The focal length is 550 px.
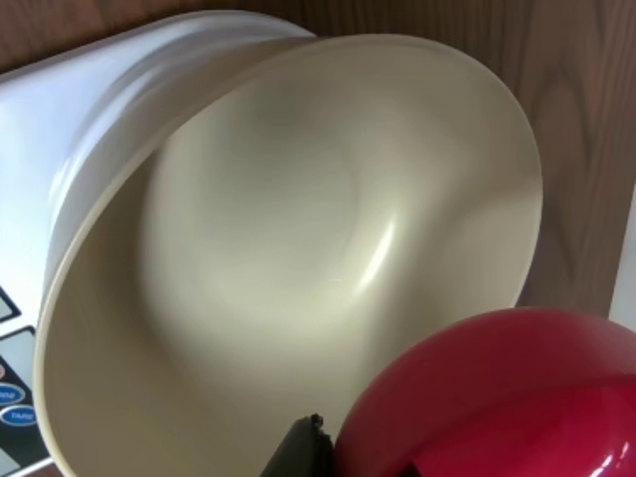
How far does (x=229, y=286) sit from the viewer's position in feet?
0.724

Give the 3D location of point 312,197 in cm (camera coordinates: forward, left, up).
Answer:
(21.7, 0.2, 1.6)

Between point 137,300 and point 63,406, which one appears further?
point 137,300

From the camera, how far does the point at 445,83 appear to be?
16.0cm

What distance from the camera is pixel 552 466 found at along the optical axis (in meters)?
0.103

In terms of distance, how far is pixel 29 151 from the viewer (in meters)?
0.175

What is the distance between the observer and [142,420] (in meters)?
0.177

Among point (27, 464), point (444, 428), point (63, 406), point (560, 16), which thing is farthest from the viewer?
point (560, 16)

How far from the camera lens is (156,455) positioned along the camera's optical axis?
0.174 meters

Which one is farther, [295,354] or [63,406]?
[295,354]

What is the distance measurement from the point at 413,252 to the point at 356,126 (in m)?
0.062

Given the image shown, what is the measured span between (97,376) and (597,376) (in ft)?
0.456

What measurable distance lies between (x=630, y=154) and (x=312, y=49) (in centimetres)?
37.2

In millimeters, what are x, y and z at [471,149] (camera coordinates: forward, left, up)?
(187, -53, 30)

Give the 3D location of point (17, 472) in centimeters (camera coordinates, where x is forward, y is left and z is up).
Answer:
(23.6, 12.8, -10.0)

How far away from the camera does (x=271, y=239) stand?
219 mm

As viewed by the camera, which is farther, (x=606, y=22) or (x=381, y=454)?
(x=606, y=22)

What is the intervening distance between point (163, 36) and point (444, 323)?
147 millimetres

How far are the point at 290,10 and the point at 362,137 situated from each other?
0.062 m

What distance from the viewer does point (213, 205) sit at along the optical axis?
0.661 ft

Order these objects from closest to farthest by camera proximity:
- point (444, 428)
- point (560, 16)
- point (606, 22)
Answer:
point (444, 428)
point (560, 16)
point (606, 22)

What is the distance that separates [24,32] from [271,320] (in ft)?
0.447

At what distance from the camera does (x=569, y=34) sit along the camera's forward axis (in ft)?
1.009
